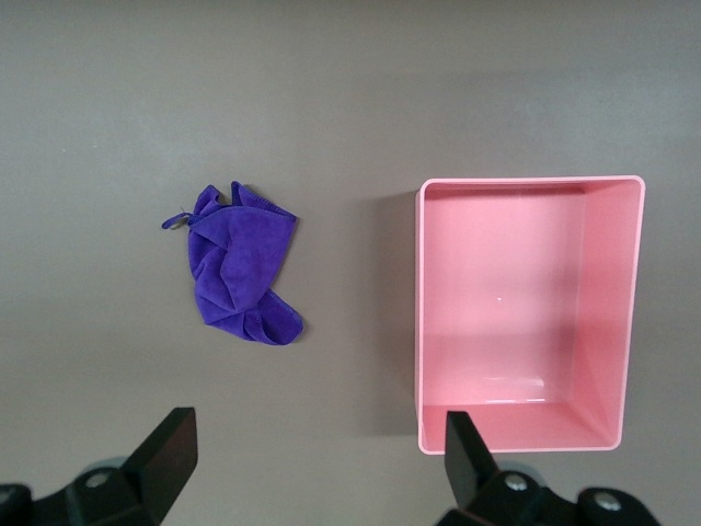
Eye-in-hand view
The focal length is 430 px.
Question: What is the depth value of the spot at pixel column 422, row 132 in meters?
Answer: Around 0.536 m.

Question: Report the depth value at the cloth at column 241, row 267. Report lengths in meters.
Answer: I'd estimate 0.527 m.

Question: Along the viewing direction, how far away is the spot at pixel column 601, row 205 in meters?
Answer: 0.525 m or so.

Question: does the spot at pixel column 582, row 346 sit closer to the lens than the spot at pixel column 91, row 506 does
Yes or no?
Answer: No.

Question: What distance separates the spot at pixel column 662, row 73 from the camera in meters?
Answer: I'd estimate 0.524 m.

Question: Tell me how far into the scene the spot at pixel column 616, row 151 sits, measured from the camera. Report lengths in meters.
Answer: 0.540 m, roughly.

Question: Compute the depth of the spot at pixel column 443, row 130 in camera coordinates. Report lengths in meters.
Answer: It's 0.536 m away.

